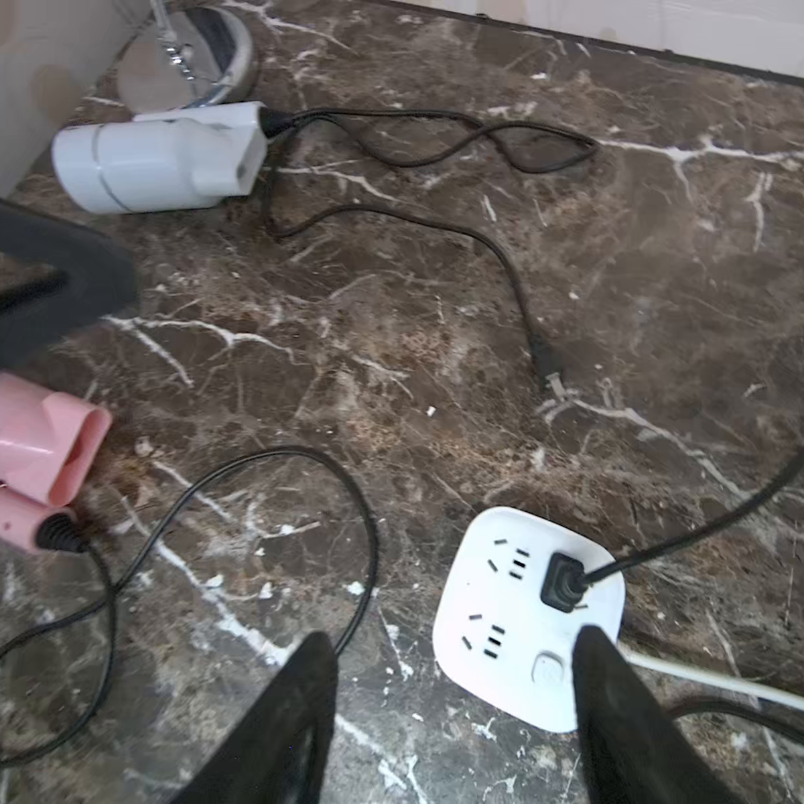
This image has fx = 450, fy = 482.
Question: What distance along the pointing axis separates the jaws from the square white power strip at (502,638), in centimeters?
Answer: 10.9

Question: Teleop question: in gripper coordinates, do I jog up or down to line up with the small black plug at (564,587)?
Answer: down

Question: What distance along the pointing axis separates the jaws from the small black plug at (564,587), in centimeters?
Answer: 11.7

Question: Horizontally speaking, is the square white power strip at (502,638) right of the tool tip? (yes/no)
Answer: Yes.

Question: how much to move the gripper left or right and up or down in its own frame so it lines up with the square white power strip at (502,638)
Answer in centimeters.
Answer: right by 2.7, then down by 13.8

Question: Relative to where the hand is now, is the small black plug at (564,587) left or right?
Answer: right

